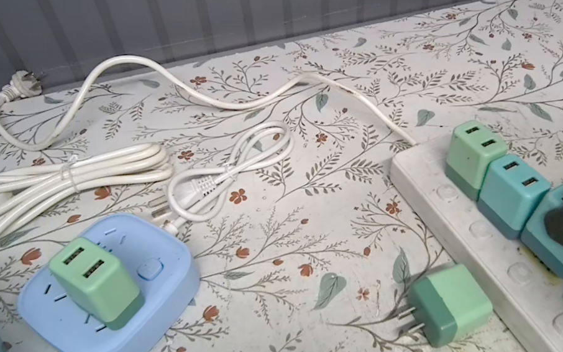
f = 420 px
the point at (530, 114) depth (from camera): 17.0 inches
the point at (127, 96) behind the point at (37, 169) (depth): 4.5 inches
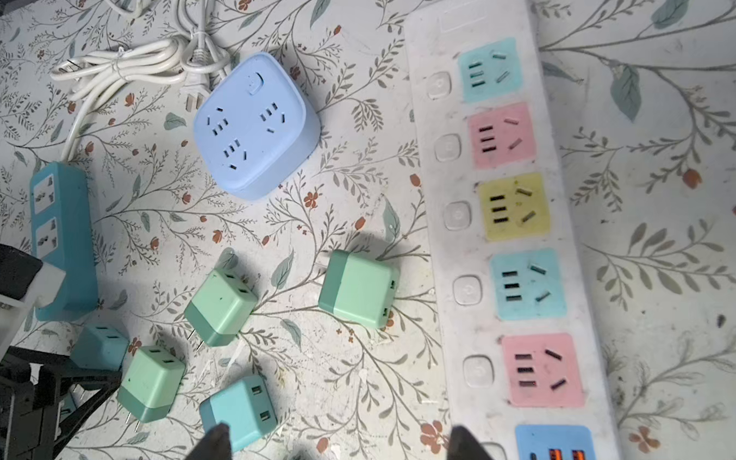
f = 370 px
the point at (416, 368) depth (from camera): 9.7 inches
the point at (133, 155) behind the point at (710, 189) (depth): 6.3 inches
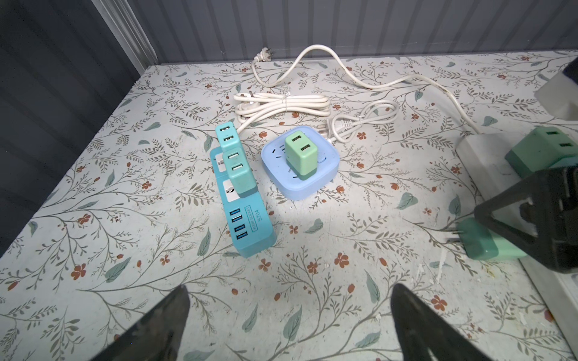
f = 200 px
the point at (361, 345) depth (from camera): 7.9 inches
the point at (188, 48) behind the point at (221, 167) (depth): 9.6 inches
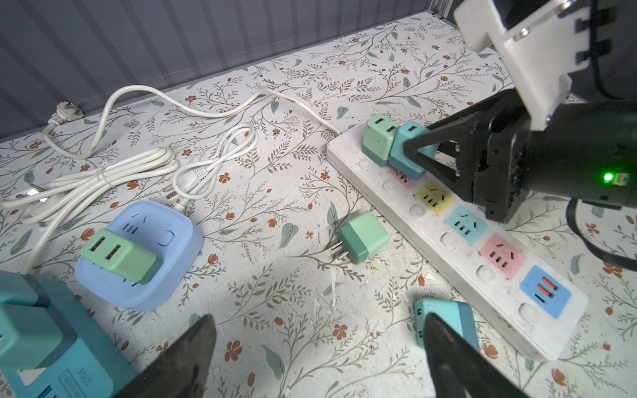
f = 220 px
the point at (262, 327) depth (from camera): 8.9 inches
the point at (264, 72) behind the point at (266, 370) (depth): 9.4 inches
